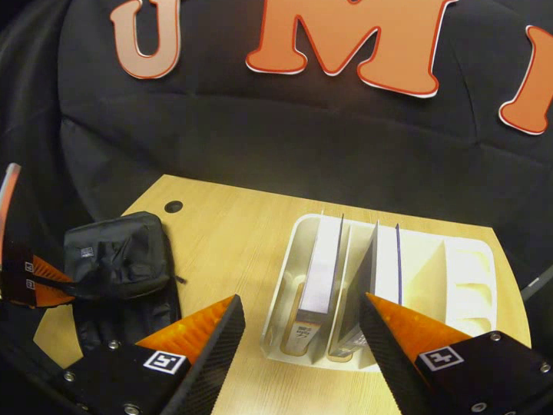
Of pixel (379,264) and pixel (385,133), the one with the larger depth is pixel (385,133).
The segment joining pixel (461,122) and pixel (243,82) has a length of 45.6 cm.
In the real scene, pixel (385,133) and pixel (380,263) are separated by 33.1 cm, point to point.
In this image, the depth of pixel (243,82) is roughly 45.1 cm.
In camera coordinates, pixel (474,172) has a depth of 43.0 cm.
